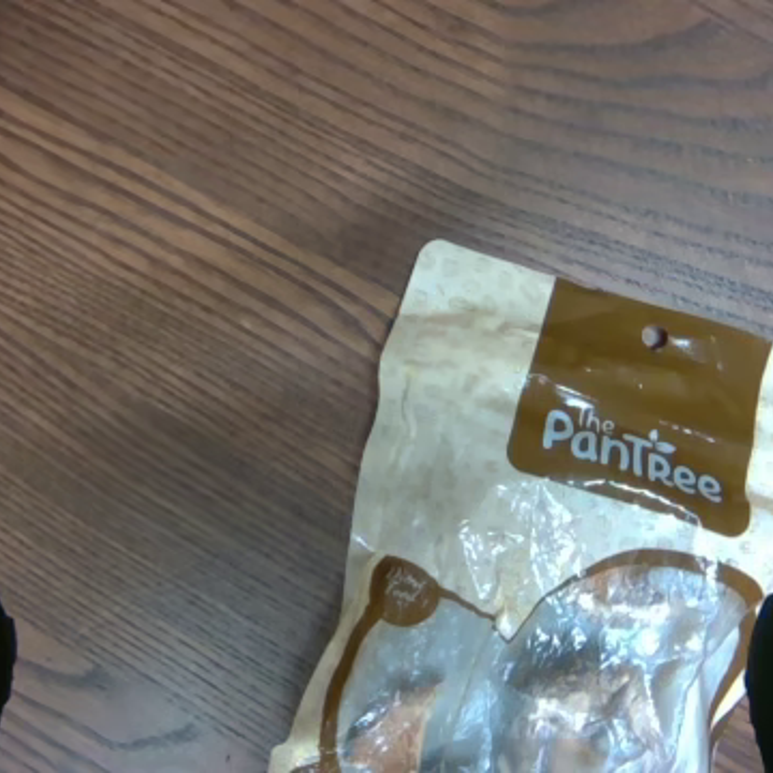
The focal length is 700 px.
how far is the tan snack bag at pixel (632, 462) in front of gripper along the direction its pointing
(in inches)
4
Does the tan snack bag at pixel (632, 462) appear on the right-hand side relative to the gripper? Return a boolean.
true
